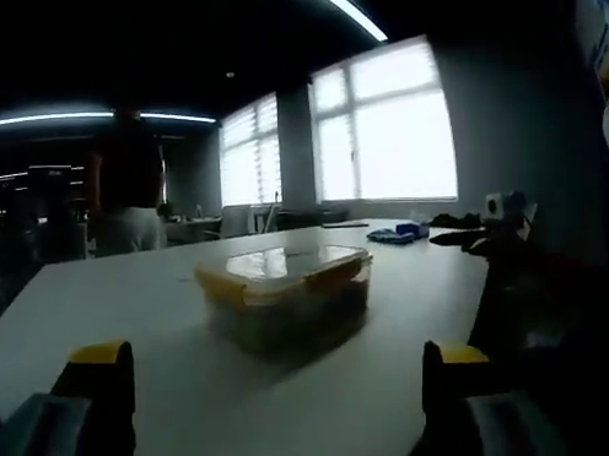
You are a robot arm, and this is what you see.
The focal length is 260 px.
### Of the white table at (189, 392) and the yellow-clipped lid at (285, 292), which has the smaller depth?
the white table

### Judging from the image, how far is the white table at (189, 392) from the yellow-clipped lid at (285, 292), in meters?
0.147 meters

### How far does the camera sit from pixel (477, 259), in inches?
24.5 inches

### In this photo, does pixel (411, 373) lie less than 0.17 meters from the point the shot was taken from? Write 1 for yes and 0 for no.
0

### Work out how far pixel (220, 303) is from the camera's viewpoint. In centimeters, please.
31.0 centimeters

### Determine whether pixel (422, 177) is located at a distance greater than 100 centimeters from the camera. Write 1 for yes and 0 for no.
1

